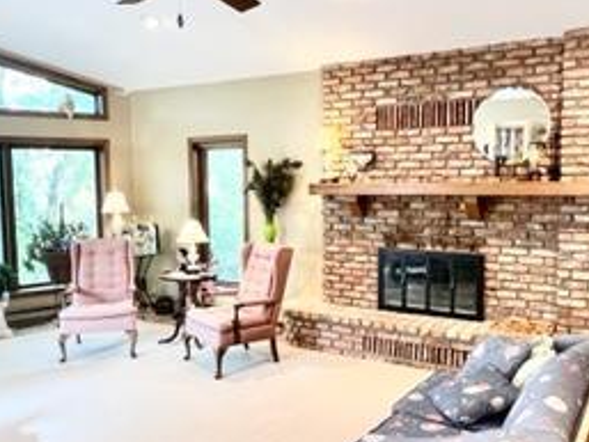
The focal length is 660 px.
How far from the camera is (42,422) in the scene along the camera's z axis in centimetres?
431

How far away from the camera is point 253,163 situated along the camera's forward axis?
679 centimetres

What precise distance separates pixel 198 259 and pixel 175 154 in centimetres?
136

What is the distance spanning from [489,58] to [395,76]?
85cm

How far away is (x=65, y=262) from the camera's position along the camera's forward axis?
722 cm

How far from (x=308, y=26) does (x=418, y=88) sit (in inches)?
43.2

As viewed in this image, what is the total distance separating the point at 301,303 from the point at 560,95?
2.96 metres

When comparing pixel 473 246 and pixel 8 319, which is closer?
pixel 473 246

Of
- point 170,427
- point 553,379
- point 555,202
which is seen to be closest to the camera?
point 553,379

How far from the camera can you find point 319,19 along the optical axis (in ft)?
17.4

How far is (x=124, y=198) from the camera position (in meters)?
7.53

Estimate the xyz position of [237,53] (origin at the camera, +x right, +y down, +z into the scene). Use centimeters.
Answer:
(-54, -159, 632)

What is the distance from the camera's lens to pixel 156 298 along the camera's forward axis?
25.1ft

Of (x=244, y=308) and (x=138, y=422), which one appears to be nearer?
(x=138, y=422)

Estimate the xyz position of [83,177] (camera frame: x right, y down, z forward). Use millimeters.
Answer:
(-2459, -500, 7740)

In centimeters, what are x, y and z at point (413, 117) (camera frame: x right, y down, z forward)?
(105, -90, 576)

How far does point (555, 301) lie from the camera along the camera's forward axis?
5123 mm

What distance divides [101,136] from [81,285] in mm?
2217

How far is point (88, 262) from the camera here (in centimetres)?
623

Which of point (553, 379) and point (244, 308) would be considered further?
point (244, 308)

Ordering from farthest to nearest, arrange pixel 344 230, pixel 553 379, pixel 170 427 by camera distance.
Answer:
pixel 344 230 > pixel 170 427 > pixel 553 379

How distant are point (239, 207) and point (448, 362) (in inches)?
116

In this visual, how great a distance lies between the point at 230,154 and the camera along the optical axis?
7.20 meters
